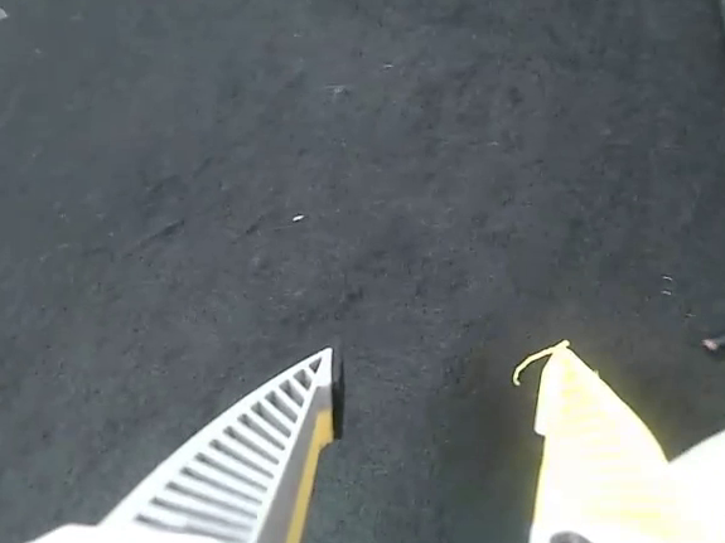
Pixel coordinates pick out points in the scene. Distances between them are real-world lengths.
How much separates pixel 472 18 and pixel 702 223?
4.02 inches

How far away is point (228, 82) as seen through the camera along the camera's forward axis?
0.698 feet

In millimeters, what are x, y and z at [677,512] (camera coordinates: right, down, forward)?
(44, 34, 80)

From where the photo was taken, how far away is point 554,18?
0.642 feet

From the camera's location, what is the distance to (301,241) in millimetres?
190

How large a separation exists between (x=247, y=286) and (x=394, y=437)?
0.222 ft

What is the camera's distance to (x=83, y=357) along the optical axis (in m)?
0.19

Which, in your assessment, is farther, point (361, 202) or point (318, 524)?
point (361, 202)

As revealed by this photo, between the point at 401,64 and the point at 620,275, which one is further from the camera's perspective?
the point at 401,64

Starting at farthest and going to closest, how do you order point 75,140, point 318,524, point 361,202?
1. point 75,140
2. point 361,202
3. point 318,524

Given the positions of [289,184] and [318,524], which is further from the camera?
[289,184]

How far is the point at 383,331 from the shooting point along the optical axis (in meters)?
0.18

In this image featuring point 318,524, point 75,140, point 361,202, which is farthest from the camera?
point 75,140

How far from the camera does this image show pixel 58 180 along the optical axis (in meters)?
0.21

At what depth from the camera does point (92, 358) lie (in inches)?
7.60

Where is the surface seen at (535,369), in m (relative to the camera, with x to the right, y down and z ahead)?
(0.050, 0.028, 0.166)

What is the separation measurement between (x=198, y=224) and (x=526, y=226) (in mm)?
110

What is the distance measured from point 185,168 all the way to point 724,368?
0.18 meters

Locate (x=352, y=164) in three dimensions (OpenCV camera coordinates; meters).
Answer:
(-0.003, -0.036, 0.195)

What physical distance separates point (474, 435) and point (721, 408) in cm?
6.6

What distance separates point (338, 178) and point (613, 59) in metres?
0.10

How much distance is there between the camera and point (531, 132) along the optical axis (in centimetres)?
18.6

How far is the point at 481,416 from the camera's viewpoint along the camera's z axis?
0.543ft
